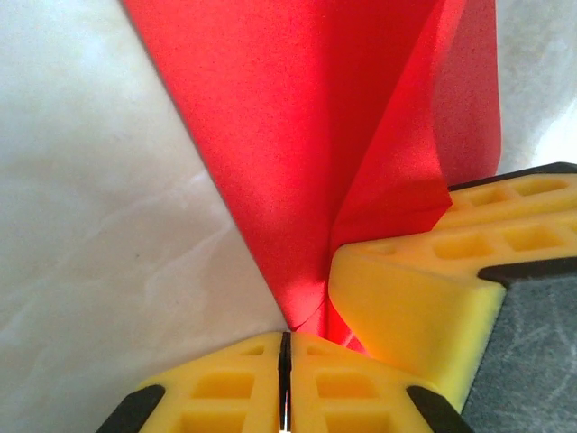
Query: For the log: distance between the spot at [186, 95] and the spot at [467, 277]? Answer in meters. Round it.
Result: Approx. 0.06 meters.
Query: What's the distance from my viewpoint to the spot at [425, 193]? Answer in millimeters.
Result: Approx. 82 millimeters.
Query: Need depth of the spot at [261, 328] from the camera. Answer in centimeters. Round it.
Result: Approx. 9 centimeters.
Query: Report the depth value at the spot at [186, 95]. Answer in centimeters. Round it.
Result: Approx. 6 centimeters.
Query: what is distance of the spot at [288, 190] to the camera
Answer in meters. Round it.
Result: Approx. 0.08 meters.
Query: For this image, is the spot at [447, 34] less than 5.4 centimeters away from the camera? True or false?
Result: False.
